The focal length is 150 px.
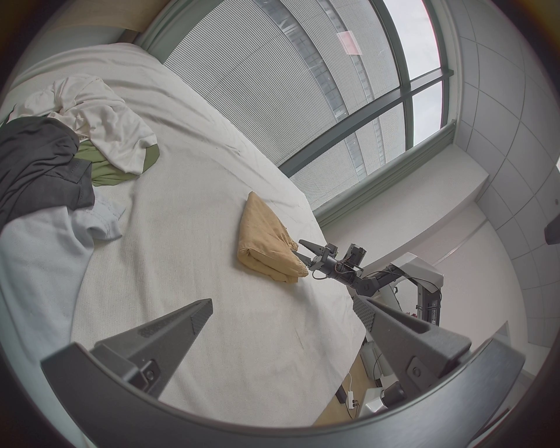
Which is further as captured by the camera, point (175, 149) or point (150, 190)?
point (175, 149)

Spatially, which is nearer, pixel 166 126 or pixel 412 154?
pixel 166 126

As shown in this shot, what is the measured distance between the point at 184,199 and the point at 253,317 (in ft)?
0.921

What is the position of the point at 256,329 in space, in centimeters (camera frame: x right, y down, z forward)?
(-4.6, 20.7, 26.2)

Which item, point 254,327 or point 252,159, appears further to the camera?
point 252,159

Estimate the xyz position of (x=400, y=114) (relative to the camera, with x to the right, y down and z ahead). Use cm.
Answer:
(132.2, -120.4, 114.3)

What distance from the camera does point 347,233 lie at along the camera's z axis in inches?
77.54

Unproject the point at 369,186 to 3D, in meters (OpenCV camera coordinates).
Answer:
(1.136, -0.481, 1.710)

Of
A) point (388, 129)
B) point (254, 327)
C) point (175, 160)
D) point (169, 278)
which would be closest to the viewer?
point (169, 278)

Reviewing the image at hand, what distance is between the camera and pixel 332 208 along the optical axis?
1.859 metres

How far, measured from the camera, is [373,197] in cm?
187.4

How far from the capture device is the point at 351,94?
3.339 ft

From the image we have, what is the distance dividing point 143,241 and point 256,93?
4.005 ft

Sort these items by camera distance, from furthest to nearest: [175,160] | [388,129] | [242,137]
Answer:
[388,129], [242,137], [175,160]

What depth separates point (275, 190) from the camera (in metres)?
0.838

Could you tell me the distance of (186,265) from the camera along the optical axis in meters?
0.223

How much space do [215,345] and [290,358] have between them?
0.191 m

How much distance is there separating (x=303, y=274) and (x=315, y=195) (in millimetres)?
1480

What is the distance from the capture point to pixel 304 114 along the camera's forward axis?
1112mm

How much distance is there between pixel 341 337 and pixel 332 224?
5.697 ft

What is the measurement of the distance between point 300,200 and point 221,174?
96.4cm

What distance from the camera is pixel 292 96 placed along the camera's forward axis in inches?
38.16

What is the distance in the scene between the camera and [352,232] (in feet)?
6.337
